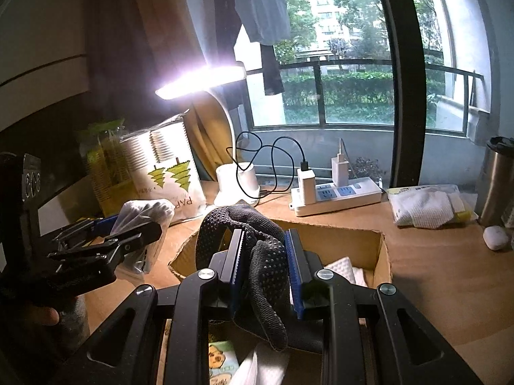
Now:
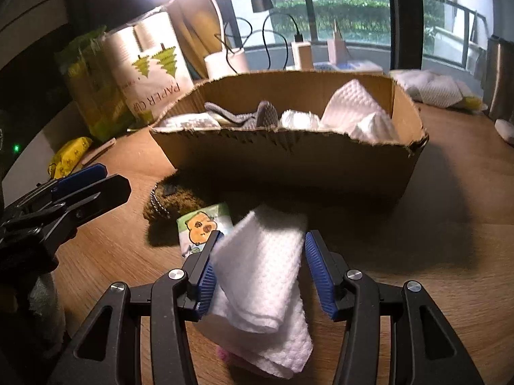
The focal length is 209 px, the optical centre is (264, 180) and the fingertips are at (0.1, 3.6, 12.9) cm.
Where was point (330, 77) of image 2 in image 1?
[325, 232]
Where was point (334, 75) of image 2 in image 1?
[329, 230]
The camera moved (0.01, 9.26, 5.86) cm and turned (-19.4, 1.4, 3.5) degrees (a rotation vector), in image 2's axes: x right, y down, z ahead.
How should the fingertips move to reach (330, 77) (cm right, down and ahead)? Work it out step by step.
Match in image 1: (325, 232)
Lens distortion: too large to triangulate
Estimated depth ≈ 21.5 cm
Right of the camera ≈ 7.7 cm
Down from the camera ≈ -12.1 cm
From the fingertips = (right, down, depth) - fingertips = (7.7, -12.1, 21.5) - (0.1, 3.6, 12.9) = (7.6, -15.7, 8.6) cm
Between the fingers? no
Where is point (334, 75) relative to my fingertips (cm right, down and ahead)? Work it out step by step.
Match in image 1: (329, 230)
Lens distortion: too large to triangulate
Estimated depth ≈ 21.2 cm
Right of the camera ≈ 8.2 cm
Down from the camera ≈ -12.3 cm
From the fingertips = (right, down, depth) - fingertips = (8.2, -12.3, 21.2) - (0.1, 3.6, 12.9) = (8.1, -15.9, 8.3) cm
Between the fingers? no
